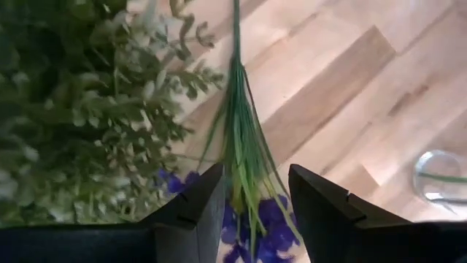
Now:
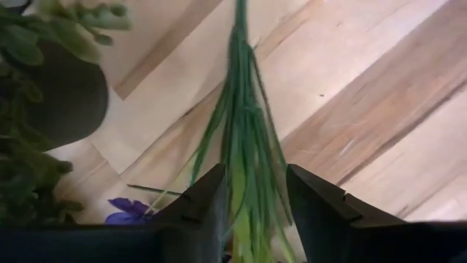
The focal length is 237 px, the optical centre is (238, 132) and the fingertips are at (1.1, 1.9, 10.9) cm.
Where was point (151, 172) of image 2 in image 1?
[176, 144]
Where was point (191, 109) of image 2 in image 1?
[205, 102]
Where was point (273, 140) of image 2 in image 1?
[256, 123]
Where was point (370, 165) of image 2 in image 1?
[311, 138]
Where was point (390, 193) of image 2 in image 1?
[322, 155]
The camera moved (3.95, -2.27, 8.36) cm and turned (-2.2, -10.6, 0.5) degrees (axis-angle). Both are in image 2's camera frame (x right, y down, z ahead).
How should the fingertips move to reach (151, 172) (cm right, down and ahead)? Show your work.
Match in image 1: (176, 144)
Lens distortion: small
With the camera's turn undone = (176, 144) rotated by (2.2, 10.6, -0.5) degrees = (221, 135)
Shift in x = 221 - 151 = 70 px
Pixels from centre = 221 - 238 = -17 px
Depth = (focal length · move right - pixels from centre · move ahead) / shift = (237 · 3.95 - (-17) · 8.36) / 70 = (936.15 - (-142.12)) / 70 = 1078.27 / 70 = 15.4 cm
Right of the camera = (x - centre x) · depth / focal length = (151 - 238) · 15.4 / 237 = -5.7 cm
Down from the camera = (y - centre y) · depth / focal length = (172 - 132) · 15.4 / 237 = 2.6 cm
From the fingertips = (right, down, depth) - fingertips = (-5.7, 2.6, 15.4) - (1.1, 1.9, 10.9) = (-6.8, 0.7, 4.5) cm
Between the fingers? no
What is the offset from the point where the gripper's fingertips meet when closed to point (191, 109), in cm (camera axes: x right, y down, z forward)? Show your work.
Match in image 1: (205, 102)
Lens distortion: small
With the camera's turn undone = (205, 102) rotated by (2.2, 10.6, -0.5) degrees = (249, 93)
Shift in x = 249 - 191 = 58 px
Pixels from centre = 249 - 238 = 11 px
Depth = (focal length · move right - pixels from centre · move ahead) / shift = (237 · 3.95 - 11 · 8.36) / 58 = (936.15 - 91.96) / 58 = 844.19 / 58 = 14.6 cm
Right of the camera = (x - centre x) · depth / focal length = (191 - 238) · 14.6 / 237 = -2.9 cm
Down from the camera = (y - centre y) · depth / focal length = (109 - 132) · 14.6 / 237 = -1.4 cm
From the fingertips = (right, down, depth) - fingertips = (-2.9, -1.4, 14.6) - (1.1, 1.9, 10.9) = (-4.0, -3.3, 3.7) cm
Between the fingers? no
